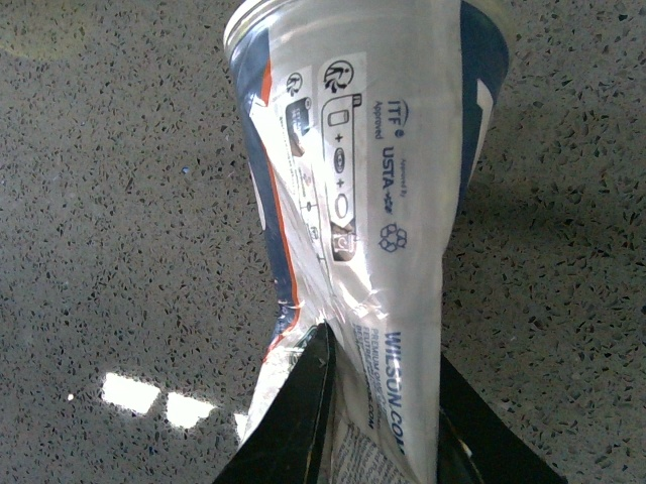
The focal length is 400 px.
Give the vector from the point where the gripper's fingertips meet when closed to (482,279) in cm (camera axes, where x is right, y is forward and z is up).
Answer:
(5.0, 4.4, 1.1)

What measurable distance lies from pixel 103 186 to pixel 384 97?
0.566 ft

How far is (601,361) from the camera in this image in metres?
0.133

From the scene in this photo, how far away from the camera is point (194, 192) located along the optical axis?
0.177 meters

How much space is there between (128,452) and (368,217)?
18.7cm

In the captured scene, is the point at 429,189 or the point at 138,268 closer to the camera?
the point at 429,189

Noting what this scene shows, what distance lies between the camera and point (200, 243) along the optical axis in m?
0.176

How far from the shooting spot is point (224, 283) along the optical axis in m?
0.172

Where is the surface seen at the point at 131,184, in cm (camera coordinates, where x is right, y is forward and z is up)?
(-9.0, 18.7, 3.0)

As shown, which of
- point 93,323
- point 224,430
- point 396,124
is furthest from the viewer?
point 93,323

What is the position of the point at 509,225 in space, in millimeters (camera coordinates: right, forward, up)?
(66, 142, 8)

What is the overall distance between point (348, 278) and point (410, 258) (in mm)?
11

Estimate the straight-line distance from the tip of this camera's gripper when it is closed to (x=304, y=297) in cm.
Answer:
1.7

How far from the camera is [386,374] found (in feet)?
0.222

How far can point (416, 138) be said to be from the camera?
0.063 m

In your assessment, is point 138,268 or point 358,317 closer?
point 358,317

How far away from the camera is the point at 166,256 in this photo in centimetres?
18.2

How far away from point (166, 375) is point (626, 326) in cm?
18.1

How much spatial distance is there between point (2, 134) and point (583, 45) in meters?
0.270

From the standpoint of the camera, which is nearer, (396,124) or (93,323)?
(396,124)

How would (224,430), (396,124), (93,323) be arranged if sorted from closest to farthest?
1. (396,124)
2. (224,430)
3. (93,323)

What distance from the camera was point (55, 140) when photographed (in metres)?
0.201

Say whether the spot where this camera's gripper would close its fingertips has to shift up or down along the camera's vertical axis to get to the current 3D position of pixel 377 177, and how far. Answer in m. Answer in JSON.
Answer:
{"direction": "up", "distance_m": 0.034}

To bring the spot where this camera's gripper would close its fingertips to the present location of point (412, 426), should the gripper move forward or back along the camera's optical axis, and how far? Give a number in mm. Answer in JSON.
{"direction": "back", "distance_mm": 33}

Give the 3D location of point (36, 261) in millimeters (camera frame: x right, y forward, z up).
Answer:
(-148, 205, -7)

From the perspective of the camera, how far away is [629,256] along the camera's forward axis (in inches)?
5.14
